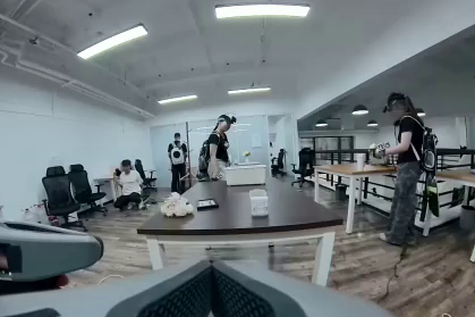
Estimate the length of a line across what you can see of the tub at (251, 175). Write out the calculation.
True size ≈ 33.8 cm
Edges: (225, 173), (265, 173)
Apparent size = 265 − 225 = 40 px
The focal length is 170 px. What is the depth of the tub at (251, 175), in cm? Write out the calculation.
Distance from the camera = focal length × true size / apparent size = 170 × 33.8 / 40 = 143.6 cm
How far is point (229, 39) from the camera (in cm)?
332.4
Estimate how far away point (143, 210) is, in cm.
349.1
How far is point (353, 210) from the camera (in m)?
1.72
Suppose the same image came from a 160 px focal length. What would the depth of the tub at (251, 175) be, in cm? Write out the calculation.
Distance from the camera = focal length × true size / apparent size = 160 × 33.8 / 40 = 135.2 cm
